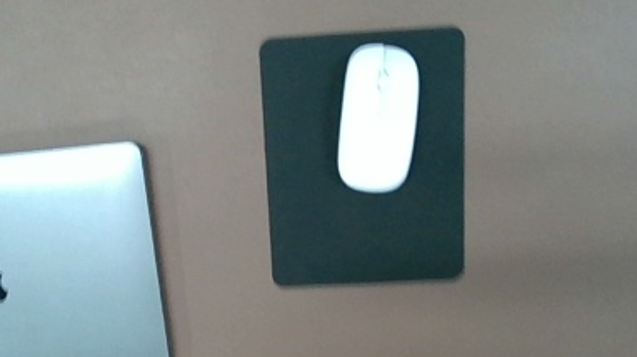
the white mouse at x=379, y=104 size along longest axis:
11.5 centimeters.
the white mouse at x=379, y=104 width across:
5.8 centimeters.
